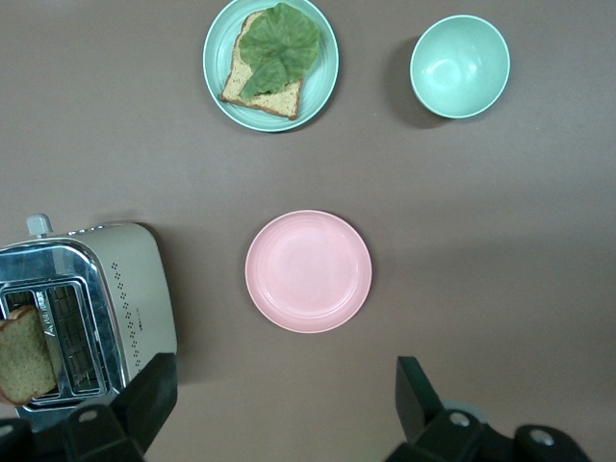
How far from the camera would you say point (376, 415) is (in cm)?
64.1

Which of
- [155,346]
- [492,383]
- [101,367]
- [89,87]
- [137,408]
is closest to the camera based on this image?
[137,408]

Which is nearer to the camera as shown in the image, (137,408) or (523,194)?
(137,408)

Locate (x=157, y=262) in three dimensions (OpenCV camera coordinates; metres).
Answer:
(-0.239, 0.042, 0.580)

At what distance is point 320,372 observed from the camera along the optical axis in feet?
2.081

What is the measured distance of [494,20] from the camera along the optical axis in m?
0.546

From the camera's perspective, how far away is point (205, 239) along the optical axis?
0.607 m

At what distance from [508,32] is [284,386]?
662 millimetres

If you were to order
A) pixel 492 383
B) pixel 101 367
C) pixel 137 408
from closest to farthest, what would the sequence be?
1. pixel 137 408
2. pixel 101 367
3. pixel 492 383

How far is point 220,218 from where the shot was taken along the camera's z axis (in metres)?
0.602

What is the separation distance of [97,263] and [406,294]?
448mm

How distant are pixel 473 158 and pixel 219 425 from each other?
619mm

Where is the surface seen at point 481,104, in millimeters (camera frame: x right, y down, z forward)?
(243, -186, 528)

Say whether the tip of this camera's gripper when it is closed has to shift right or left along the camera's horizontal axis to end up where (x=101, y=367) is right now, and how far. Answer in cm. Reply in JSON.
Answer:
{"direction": "left", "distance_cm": 24.7}

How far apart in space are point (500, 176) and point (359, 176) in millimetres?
220

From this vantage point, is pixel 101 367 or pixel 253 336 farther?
pixel 253 336

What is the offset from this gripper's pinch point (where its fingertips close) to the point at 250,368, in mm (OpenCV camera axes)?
(-93, 165, 473)

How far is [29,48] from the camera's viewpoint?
1.872 feet

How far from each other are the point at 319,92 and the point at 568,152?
39.4 centimetres

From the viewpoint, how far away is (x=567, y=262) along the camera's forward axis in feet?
1.948

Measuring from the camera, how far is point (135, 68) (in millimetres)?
571

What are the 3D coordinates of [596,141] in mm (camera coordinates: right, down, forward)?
(437, -144, 566)

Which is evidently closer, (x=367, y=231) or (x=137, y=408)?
(x=137, y=408)

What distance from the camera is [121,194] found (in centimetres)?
60.0

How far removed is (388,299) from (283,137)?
12.24 inches

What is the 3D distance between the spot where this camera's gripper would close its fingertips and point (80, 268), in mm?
372

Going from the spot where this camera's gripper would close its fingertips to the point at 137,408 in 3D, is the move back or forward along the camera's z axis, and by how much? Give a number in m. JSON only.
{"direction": "back", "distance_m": 0.046}
